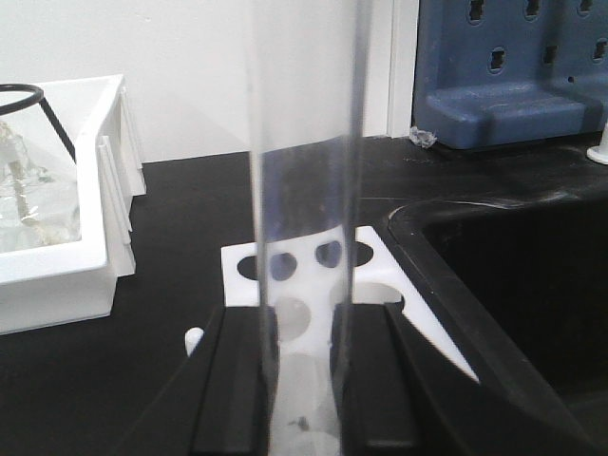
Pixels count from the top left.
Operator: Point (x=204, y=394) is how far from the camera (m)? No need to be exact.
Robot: 0.08 metres.
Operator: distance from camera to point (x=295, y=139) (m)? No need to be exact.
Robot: 0.08 metres from the camera.
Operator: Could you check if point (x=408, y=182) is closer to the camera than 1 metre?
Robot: Yes
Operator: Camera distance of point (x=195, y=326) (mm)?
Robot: Around 293 millimetres.
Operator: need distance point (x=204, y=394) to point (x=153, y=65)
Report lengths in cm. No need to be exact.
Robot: Roughly 47 centimetres.
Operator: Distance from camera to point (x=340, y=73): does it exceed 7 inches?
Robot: No
